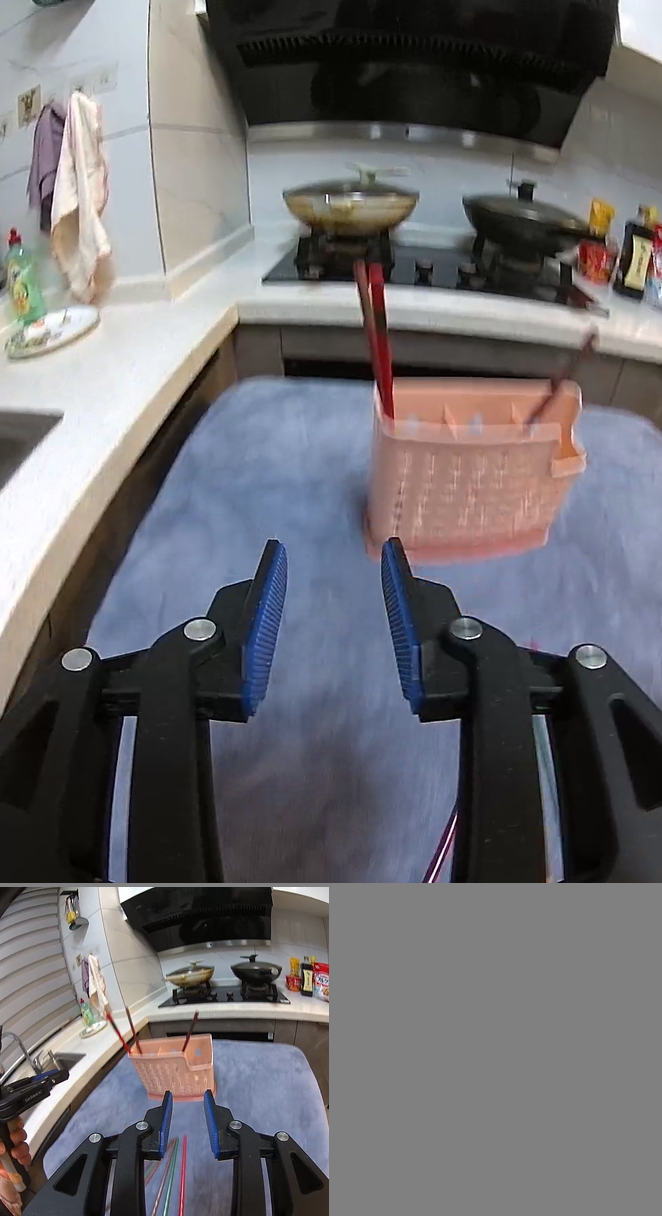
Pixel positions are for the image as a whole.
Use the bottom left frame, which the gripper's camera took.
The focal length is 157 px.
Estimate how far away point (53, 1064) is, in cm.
66.9
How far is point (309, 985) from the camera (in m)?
0.681
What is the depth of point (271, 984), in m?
0.754
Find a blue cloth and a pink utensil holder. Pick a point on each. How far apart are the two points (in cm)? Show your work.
Blue cloth: pixel (262, 1089), depth ≈ 36.9 cm
Pink utensil holder: pixel (176, 1071), depth ≈ 33.7 cm
Gap in the image plane ≈ 22.5 cm
Depth gap = 36.9 - 33.7 = 3.2 cm
Distance = √(gap in the image plane² + depth gap²) = √(22.5² + 3.2²) = 22.7 cm
